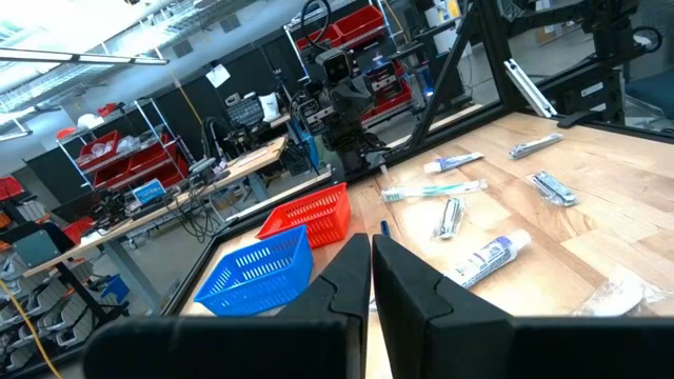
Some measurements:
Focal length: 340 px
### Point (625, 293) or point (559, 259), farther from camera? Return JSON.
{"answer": "point (559, 259)"}

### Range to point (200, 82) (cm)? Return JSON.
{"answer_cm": 424}

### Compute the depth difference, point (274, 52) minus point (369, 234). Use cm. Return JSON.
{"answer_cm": 364}

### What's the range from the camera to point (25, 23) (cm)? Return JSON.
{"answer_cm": 351}

